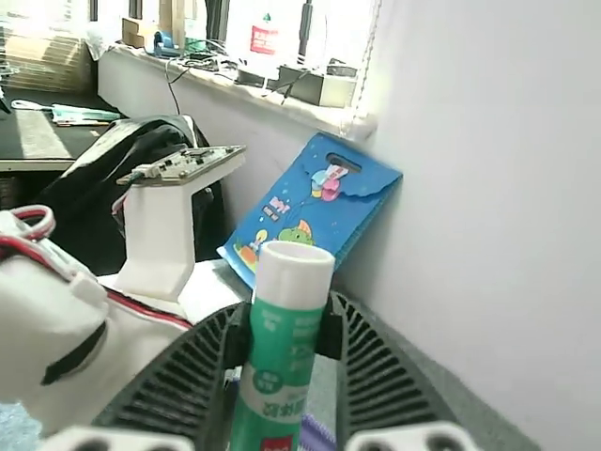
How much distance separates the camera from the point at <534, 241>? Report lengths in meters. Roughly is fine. The point at <534, 241> sits about 0.48 m away.
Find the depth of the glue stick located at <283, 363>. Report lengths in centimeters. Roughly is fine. Around 12 cm.
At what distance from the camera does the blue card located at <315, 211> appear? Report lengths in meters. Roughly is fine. It's about 0.68 m away.
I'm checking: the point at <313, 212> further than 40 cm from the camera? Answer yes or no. Yes.
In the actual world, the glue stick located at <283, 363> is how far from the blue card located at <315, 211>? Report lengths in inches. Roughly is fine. approx 22 in
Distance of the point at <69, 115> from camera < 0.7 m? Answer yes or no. No.
